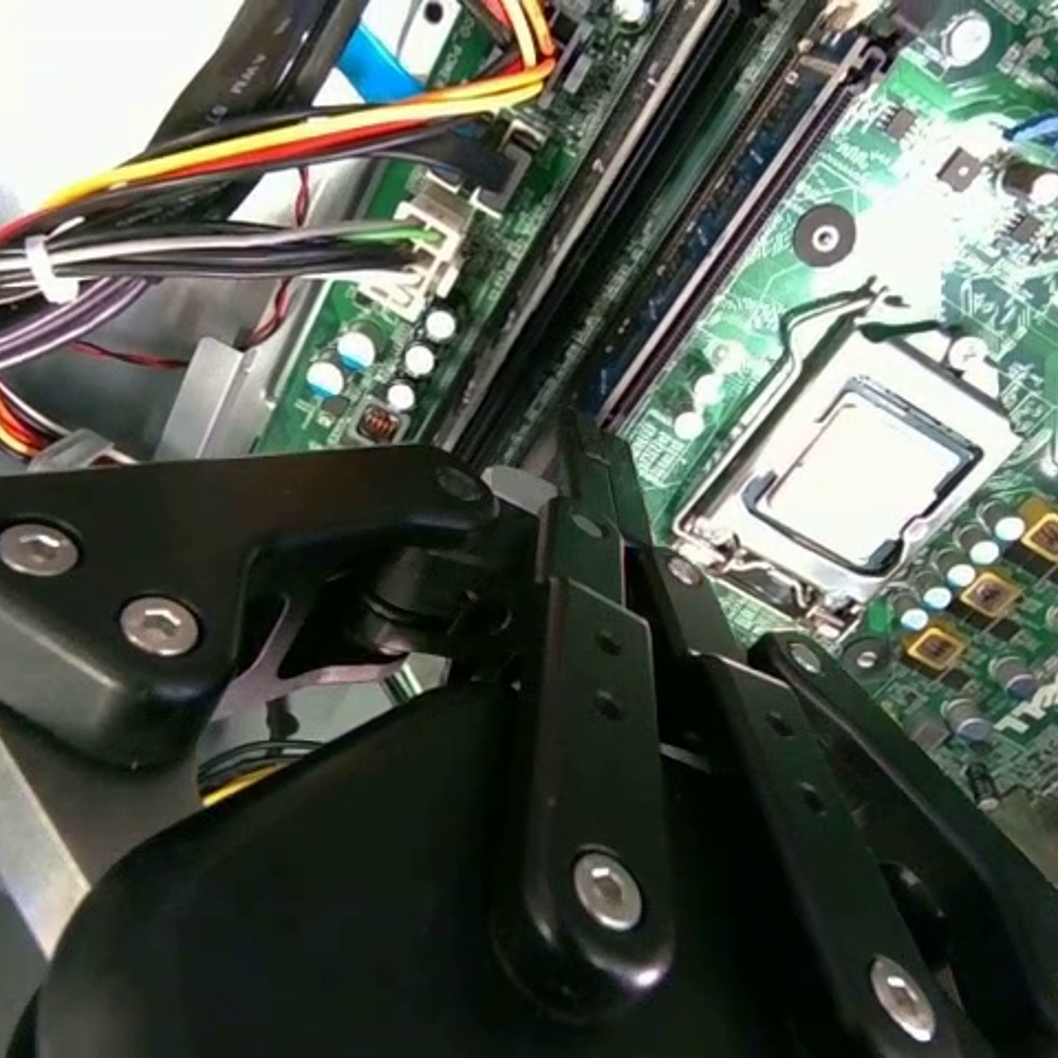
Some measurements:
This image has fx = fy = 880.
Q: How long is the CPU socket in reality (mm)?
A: 71
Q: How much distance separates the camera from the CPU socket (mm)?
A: 185
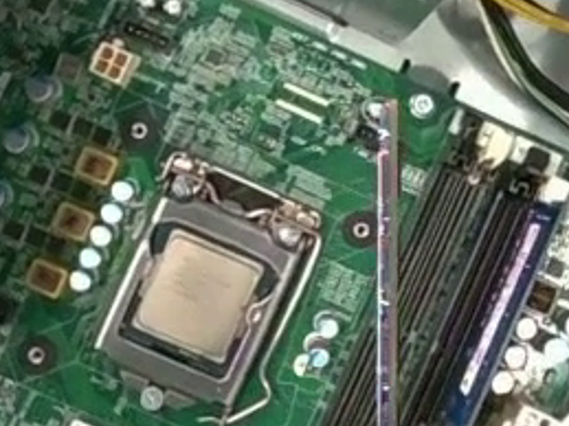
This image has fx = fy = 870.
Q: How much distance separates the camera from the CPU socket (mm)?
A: 265
